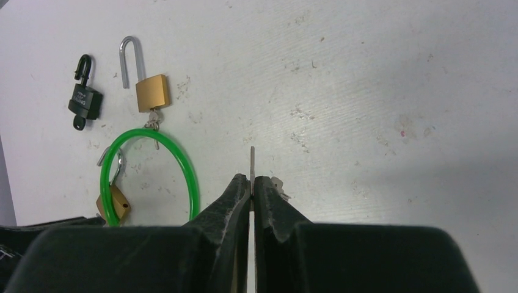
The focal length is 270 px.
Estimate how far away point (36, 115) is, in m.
0.566
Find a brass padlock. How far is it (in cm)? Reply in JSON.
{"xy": [151, 86], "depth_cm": 39.0}
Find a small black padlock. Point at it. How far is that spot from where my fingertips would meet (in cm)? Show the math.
Where the fingertips would meet: pixel (251, 178), depth: about 14.9 cm
Small black padlock: pixel (87, 97), depth: about 44.7 cm
Ahead = object depth - fingertip depth = 44.7 - 14.9 = 29.8 cm
Right of the fingertips: about -28.6 cm
Down from the fingertips: about -10.0 cm
Total distance = sqrt(ahead^2 + right^2 + down^2) = sqrt(29.8^2 + (-28.6)^2 + (-10.0)^2) = 42.5 cm
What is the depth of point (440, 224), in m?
0.249
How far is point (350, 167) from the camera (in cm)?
28.4
